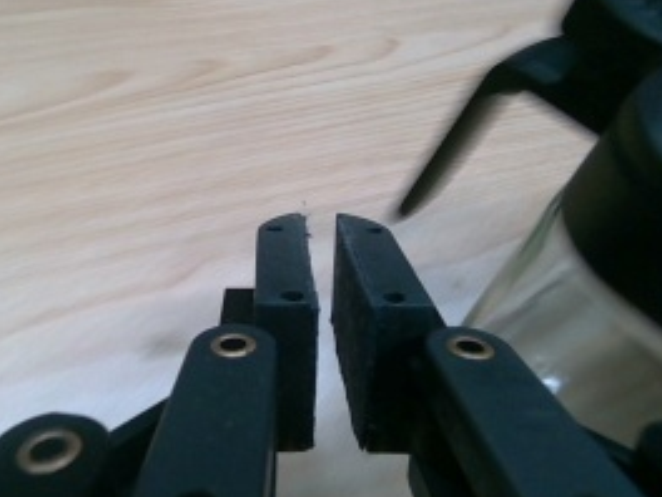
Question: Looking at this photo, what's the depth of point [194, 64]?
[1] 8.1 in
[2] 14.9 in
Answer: 1

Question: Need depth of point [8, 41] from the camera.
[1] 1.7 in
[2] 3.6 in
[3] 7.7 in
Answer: 3

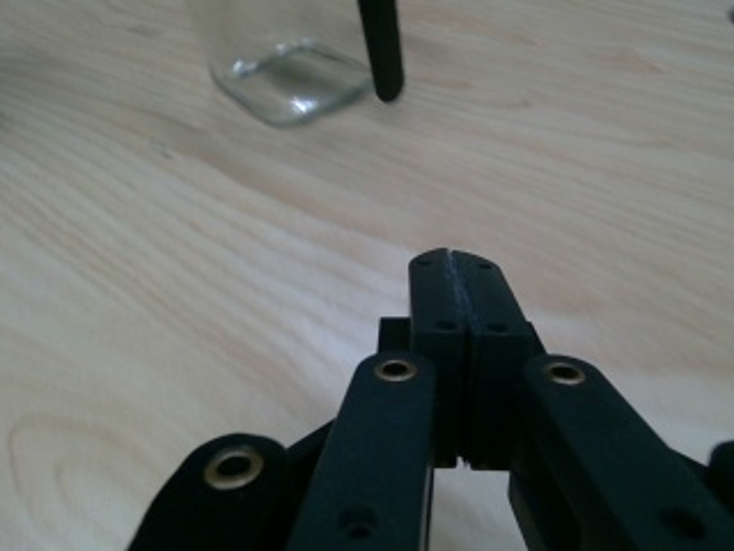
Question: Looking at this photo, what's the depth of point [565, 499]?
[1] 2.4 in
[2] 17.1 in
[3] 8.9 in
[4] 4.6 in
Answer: 1

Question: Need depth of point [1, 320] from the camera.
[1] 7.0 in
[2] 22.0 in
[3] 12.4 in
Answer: 1

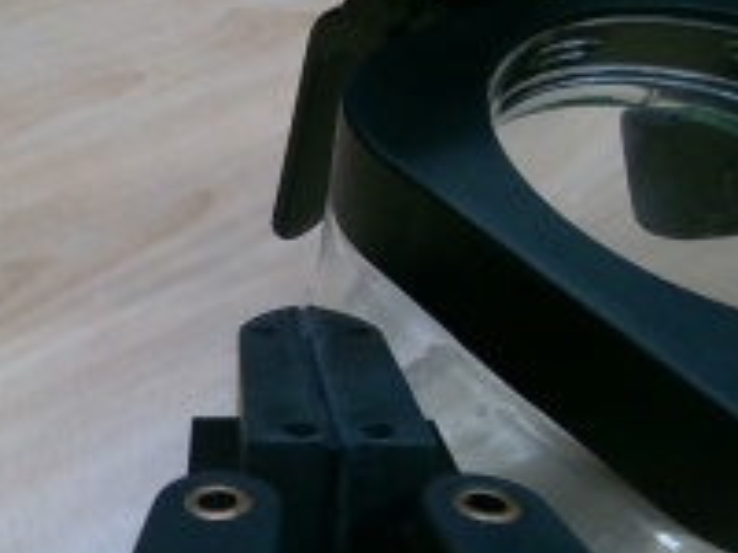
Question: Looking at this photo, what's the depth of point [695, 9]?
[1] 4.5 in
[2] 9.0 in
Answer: 1

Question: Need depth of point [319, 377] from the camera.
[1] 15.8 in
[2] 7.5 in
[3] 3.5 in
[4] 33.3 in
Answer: 3

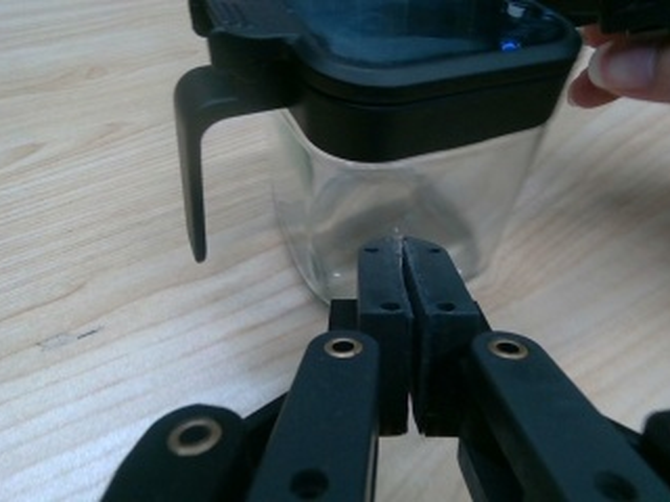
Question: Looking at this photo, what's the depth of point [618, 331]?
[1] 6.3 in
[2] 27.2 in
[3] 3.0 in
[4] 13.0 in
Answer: 1

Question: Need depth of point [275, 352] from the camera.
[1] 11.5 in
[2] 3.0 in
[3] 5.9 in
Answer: 3

